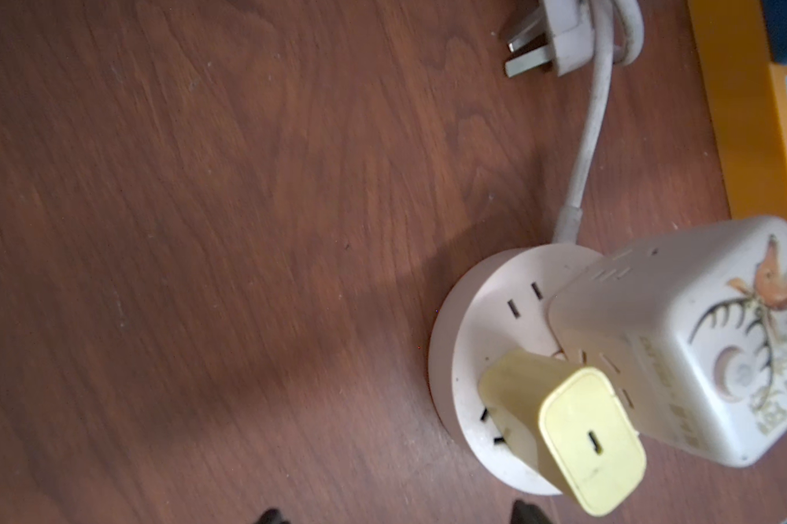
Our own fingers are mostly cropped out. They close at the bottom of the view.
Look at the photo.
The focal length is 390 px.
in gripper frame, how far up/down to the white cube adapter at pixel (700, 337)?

It's 3.0 cm up.

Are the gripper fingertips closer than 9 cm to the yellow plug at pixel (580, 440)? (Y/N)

Y

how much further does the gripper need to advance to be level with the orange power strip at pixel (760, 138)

14.7 cm more.

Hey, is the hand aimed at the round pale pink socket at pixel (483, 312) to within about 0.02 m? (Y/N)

N

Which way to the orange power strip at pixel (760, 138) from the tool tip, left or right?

Should be right.

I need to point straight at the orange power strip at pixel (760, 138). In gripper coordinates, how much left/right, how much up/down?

Move the gripper 18.0 cm right and 6.6 cm up.

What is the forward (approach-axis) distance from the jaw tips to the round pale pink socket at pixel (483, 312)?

About 7.2 cm, forward only.

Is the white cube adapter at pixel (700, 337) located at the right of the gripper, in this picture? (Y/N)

Y

